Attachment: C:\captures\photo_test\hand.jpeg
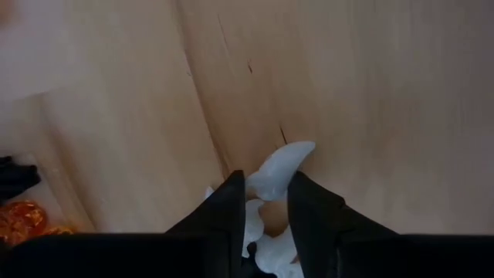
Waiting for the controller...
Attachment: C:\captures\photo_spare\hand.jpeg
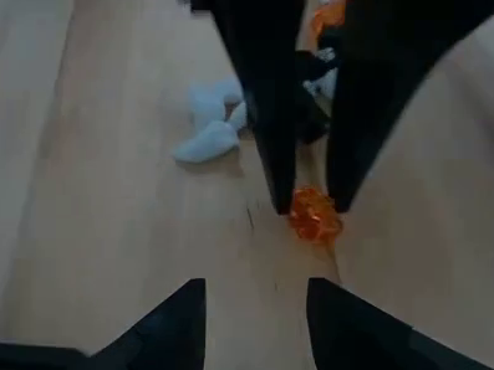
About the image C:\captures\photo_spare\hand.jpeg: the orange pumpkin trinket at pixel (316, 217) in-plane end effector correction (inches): right 1.0 / up 0.2
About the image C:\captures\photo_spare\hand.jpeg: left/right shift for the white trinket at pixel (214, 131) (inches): left 0.5
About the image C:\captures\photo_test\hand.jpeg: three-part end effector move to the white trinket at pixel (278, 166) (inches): right 0.1 / up 0.3 / forward 0.0
